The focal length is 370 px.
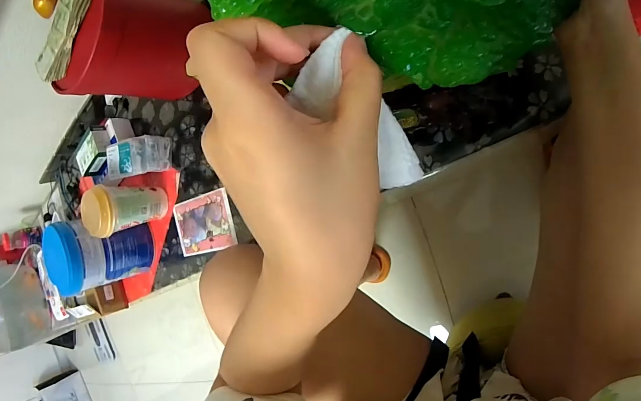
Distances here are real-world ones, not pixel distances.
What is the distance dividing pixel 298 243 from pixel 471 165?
134.5 centimetres

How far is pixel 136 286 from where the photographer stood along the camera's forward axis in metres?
0.681

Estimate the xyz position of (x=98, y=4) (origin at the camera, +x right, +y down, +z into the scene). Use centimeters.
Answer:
(-24.0, -24.3, 32.5)

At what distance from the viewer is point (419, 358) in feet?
1.457

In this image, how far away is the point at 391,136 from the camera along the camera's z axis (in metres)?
0.184

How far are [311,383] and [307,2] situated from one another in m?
0.377

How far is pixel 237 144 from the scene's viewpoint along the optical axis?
128 millimetres

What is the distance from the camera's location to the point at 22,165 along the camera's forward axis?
0.691 metres

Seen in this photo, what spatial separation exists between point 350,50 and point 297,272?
0.346ft

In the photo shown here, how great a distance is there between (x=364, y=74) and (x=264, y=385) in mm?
261

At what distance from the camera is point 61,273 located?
0.466 meters

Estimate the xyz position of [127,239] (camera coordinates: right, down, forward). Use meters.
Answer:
(-0.321, 0.060, 0.547)

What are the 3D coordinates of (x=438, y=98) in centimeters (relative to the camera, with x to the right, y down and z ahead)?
(10.4, -8.9, 29.7)

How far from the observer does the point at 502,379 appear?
0.358 m

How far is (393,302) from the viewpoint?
756 millimetres

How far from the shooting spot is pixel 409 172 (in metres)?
0.192
